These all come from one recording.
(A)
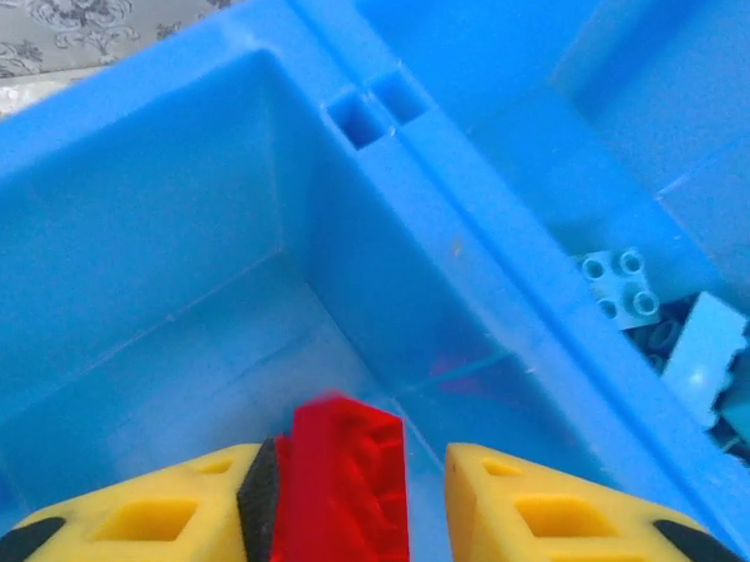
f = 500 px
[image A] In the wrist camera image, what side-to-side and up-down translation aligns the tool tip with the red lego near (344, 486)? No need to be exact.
Left: 0 centimetres and down: 3 centimetres

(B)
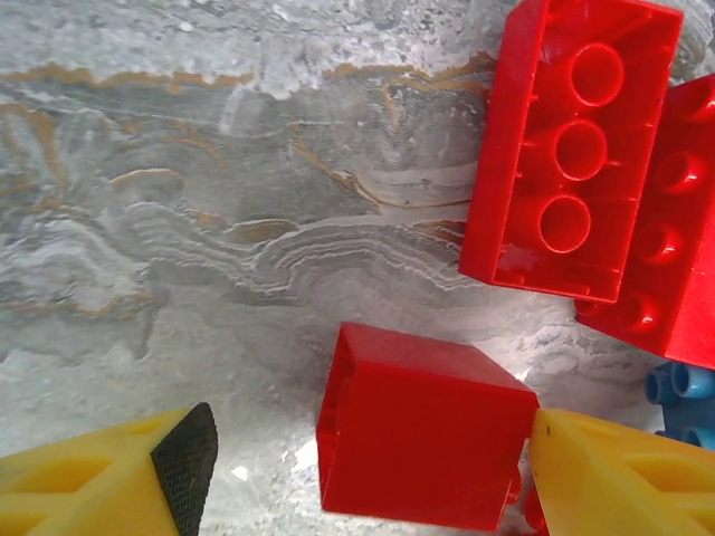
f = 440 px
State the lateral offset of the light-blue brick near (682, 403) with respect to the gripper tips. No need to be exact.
Right: 8 centimetres

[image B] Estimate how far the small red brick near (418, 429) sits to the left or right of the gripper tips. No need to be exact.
Right: 1 centimetre

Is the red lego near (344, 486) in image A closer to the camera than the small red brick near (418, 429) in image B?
No

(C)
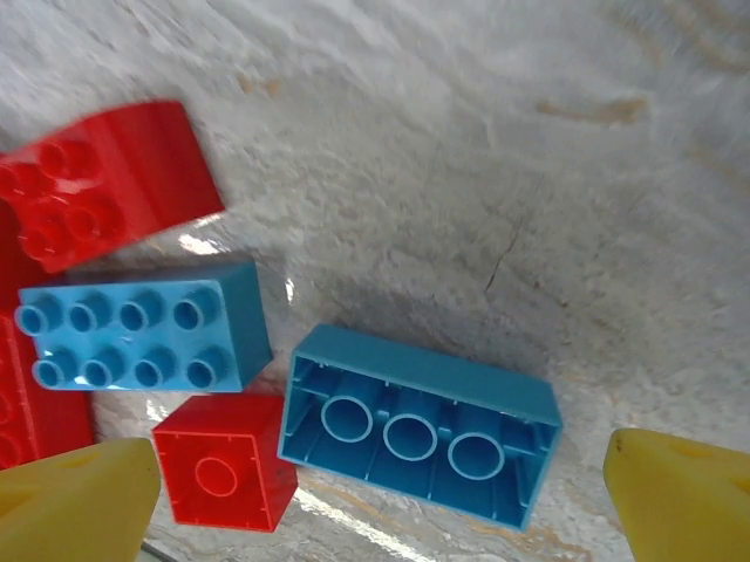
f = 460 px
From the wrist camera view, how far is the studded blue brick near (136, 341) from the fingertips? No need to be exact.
Approx. 8 centimetres

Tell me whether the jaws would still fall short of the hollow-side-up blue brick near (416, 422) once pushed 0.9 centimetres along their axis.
Yes

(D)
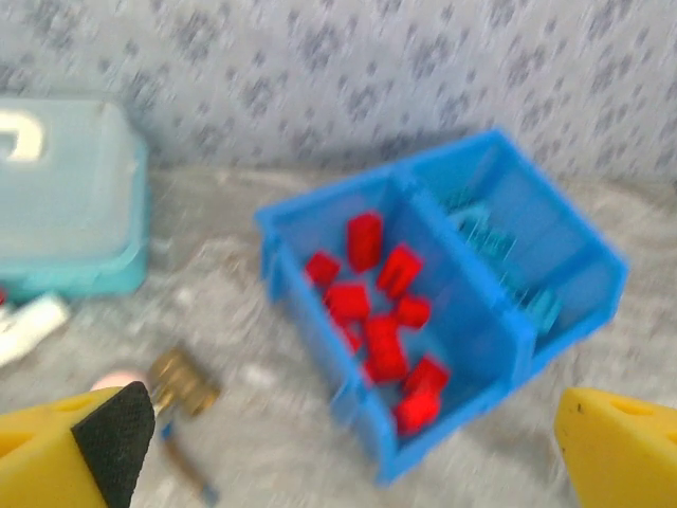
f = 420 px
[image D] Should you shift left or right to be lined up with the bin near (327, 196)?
Left

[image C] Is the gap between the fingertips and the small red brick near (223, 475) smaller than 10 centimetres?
Yes

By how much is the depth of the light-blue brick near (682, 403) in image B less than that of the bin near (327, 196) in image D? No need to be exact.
27 centimetres

